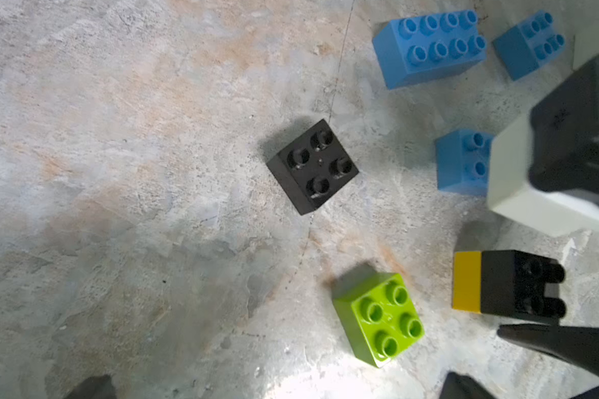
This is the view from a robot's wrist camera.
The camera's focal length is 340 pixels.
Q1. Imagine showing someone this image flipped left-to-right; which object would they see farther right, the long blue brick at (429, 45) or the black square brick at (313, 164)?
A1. the black square brick

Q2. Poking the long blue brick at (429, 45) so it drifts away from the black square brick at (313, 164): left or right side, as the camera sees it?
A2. left

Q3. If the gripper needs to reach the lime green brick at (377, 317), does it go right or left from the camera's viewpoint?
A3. right

